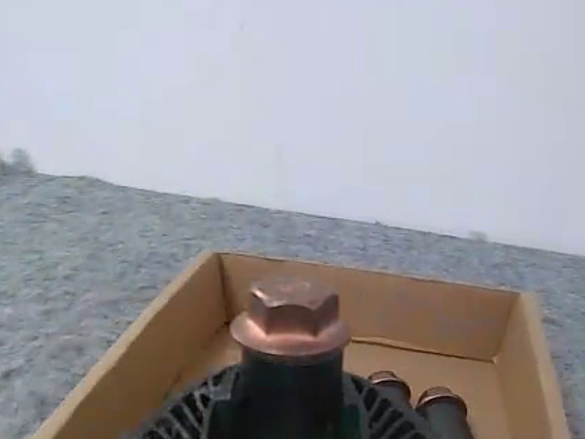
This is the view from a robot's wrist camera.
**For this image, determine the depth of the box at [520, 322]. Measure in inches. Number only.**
10.2

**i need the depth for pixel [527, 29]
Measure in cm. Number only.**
37.7

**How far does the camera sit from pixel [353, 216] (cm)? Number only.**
46.0

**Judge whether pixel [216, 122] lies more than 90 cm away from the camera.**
nope

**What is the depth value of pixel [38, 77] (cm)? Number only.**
50.2

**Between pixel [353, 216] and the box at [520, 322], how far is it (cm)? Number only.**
21.1

